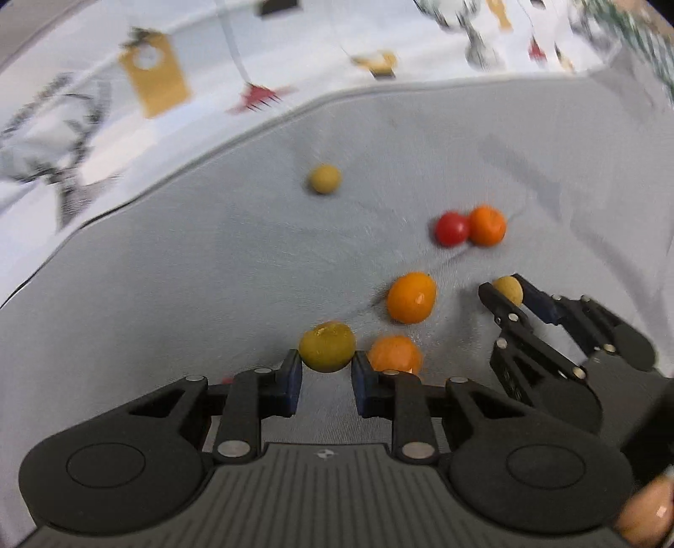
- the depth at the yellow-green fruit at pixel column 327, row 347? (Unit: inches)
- It's 5.4 inches away.
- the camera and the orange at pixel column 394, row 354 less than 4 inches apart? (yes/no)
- no
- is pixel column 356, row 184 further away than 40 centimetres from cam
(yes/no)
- no
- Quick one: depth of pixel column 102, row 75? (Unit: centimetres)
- Estimated at 21.9 centimetres.
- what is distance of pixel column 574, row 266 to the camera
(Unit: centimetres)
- Roughly 23.7 centimetres.
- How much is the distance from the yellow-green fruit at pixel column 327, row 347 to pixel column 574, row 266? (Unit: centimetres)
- Somewhere around 26.4 centimetres.
